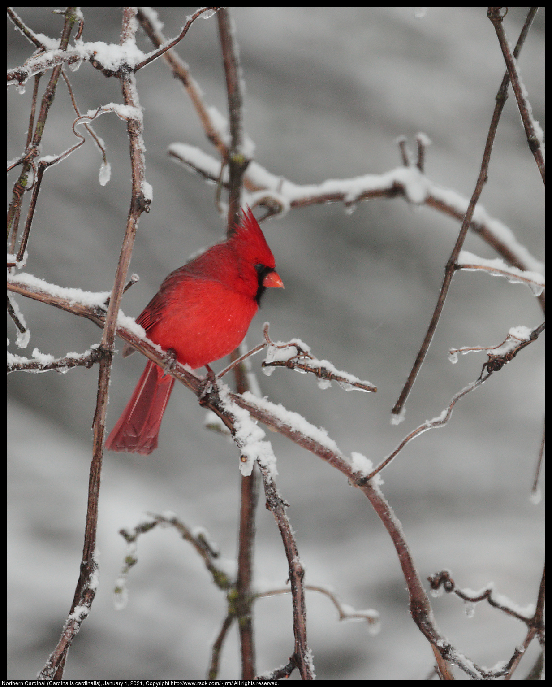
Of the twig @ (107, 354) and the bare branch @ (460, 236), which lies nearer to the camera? The twig.
